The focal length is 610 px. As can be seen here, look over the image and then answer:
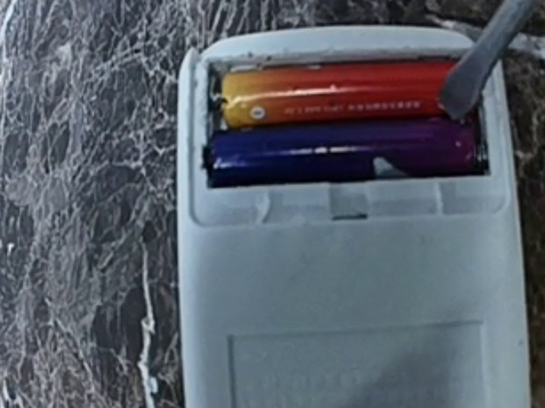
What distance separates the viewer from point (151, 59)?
15.9 centimetres

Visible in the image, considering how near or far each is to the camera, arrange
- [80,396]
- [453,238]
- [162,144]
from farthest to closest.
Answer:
[80,396], [162,144], [453,238]

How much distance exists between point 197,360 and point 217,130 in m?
0.037

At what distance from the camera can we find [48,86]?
19.1cm

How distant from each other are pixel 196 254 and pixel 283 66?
0.034m

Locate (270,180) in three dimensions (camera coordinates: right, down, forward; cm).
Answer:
(0.0, -0.4, 9.5)

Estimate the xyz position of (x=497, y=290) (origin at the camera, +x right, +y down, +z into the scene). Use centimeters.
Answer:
(3.3, 1.3, 8.4)

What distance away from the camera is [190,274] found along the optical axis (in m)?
0.091

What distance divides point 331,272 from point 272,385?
0.019 m

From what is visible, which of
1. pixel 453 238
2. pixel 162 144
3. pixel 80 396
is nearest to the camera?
pixel 453 238

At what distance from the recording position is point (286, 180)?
0.309ft

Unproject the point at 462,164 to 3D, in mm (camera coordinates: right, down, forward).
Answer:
(29, -6, 90)

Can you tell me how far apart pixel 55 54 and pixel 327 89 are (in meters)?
0.127

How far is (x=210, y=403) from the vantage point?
0.283 ft

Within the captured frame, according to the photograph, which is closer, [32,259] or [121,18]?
[121,18]

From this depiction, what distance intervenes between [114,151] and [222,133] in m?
0.081

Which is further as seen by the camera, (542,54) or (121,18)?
(121,18)

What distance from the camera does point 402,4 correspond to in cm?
11.4

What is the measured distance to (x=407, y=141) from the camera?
0.301 ft

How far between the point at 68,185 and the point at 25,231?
3.3cm

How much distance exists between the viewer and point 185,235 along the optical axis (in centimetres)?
9.3

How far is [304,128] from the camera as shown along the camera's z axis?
0.096 m

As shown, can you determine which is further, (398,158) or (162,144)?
(162,144)
